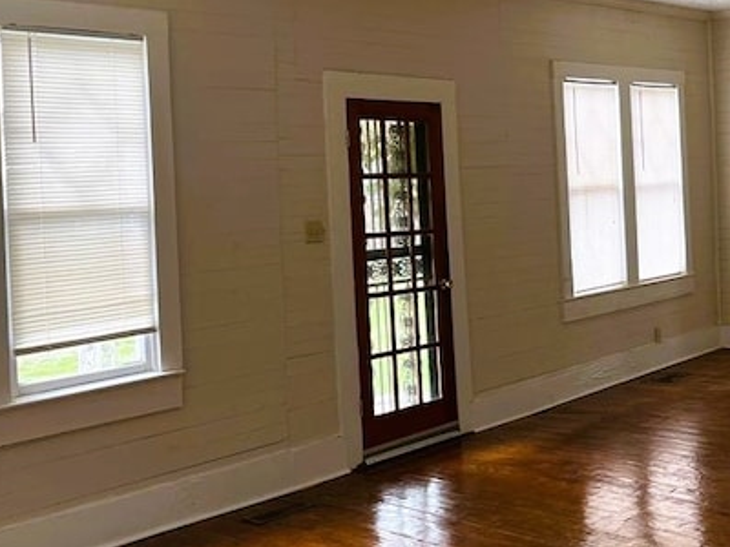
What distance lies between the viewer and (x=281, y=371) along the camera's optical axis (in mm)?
4786

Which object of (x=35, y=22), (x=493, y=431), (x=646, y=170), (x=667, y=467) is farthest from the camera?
(x=646, y=170)

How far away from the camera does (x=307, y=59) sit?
4.87m

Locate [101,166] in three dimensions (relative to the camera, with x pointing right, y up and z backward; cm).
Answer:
(-112, 46, -404)

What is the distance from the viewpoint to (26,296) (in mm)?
3830

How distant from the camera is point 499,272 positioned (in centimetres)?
596

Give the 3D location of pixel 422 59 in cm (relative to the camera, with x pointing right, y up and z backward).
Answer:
(33, 125, -546)

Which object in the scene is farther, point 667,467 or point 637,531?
point 667,467

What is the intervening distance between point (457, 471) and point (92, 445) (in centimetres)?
191

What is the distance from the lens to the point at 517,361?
6098 mm

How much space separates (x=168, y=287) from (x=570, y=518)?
2.04 m

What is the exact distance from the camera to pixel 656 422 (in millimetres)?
5773

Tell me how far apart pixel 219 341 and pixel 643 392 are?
133 inches

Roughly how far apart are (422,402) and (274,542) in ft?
5.38

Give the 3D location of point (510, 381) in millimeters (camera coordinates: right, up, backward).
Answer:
(922, -688, -6041)

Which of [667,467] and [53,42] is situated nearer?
[53,42]

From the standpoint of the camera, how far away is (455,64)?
5664 millimetres

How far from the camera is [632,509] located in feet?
13.9

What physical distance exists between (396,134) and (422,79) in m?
0.38

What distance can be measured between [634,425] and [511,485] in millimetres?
1380

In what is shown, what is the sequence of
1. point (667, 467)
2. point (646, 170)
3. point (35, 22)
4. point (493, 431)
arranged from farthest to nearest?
point (646, 170), point (493, 431), point (667, 467), point (35, 22)

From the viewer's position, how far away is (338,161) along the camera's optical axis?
5.00 metres
